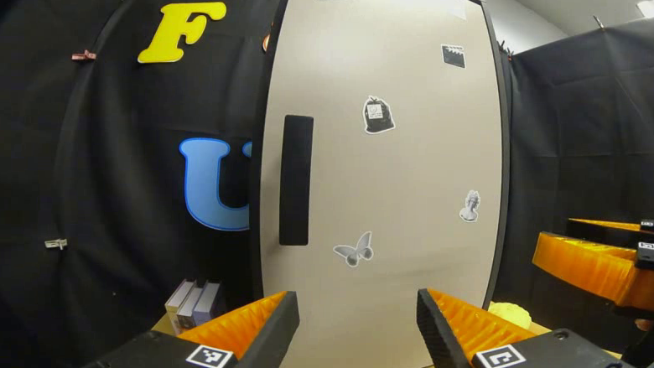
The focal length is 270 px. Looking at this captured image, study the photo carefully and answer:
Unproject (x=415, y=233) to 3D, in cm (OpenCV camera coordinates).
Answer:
(12.1, 7.9, 35.1)

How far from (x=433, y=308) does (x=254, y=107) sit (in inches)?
30.32

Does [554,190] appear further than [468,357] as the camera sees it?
Yes

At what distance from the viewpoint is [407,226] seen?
0.349m

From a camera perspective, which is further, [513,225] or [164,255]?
[513,225]

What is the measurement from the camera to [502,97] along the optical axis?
35.3 cm

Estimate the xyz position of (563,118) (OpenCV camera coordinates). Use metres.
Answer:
(1.044, -0.314, 0.810)

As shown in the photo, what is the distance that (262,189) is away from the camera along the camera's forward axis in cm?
32.2

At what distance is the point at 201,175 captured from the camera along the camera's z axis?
0.717 metres

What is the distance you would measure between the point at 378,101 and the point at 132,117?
0.772 m

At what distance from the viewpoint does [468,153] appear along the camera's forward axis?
1.170ft

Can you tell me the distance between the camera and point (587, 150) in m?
0.704

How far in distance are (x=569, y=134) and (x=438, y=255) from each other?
3.413ft

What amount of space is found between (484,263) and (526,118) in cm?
106.8

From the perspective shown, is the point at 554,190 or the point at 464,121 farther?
the point at 554,190

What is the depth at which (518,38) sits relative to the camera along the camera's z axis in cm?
127.7

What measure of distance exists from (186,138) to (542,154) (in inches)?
54.91

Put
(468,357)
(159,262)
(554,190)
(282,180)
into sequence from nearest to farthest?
1. (468,357)
2. (282,180)
3. (159,262)
4. (554,190)

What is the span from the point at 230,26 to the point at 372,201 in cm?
85.5

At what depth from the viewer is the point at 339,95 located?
331mm

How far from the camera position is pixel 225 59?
736mm

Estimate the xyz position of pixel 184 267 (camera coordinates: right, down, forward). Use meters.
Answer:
(-0.437, 0.293, 0.701)

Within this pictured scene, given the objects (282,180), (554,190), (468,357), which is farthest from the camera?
(554,190)
